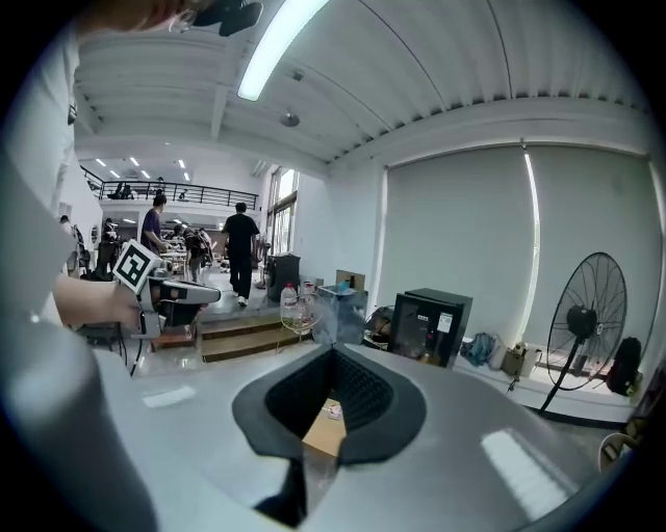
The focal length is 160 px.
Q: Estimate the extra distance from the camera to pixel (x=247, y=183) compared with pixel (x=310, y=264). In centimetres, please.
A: 318 centimeters
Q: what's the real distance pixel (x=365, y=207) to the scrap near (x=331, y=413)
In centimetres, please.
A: 225 centimeters
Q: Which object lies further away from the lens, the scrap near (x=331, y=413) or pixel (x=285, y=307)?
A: pixel (x=285, y=307)
